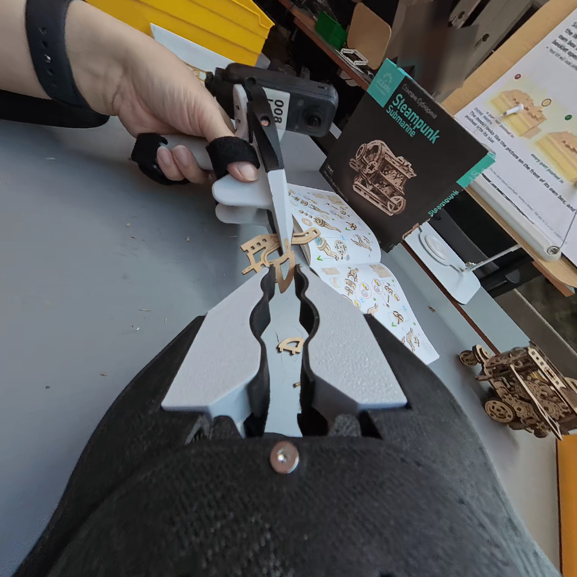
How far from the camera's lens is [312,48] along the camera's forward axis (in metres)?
1.957

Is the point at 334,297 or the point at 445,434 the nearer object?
the point at 445,434

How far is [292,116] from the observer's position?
0.251 m

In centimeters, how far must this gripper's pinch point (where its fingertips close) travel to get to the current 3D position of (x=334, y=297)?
5.6

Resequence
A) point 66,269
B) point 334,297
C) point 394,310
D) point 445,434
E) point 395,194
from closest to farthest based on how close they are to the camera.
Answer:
1. point 445,434
2. point 334,297
3. point 66,269
4. point 394,310
5. point 395,194

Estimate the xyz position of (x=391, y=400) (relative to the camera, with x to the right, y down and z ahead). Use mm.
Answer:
(28, 30, 65)

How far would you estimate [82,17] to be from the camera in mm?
159

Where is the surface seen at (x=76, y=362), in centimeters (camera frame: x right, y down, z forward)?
(-12.6, 4.4, 14.4)

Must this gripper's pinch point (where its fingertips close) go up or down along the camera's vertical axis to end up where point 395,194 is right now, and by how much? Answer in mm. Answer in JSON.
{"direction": "up", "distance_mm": 125}

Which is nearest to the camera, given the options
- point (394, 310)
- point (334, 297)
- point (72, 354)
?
point (334, 297)

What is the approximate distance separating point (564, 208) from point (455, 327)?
20.2cm

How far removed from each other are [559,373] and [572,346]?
168.88 inches

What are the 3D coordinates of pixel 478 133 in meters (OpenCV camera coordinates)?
(0.276, -0.225, 0.352)

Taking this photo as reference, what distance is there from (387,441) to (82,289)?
0.200 m

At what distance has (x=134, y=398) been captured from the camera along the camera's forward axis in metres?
0.066

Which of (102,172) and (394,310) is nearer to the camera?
(102,172)

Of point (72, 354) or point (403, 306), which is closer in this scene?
point (72, 354)

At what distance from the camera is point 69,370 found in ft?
0.459

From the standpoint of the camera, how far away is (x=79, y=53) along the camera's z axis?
0.548 feet

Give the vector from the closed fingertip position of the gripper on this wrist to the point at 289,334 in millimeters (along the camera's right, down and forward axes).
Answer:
(2, 56, 71)

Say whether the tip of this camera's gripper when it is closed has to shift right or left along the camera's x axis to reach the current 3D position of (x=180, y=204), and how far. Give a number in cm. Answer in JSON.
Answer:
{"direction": "left", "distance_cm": 10.9}

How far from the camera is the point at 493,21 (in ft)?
10.050

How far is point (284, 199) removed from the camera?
7.57 inches

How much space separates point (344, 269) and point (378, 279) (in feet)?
0.180

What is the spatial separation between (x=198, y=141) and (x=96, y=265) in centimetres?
13.1

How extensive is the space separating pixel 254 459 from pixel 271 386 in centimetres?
14.7

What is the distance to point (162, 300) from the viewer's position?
0.613 feet
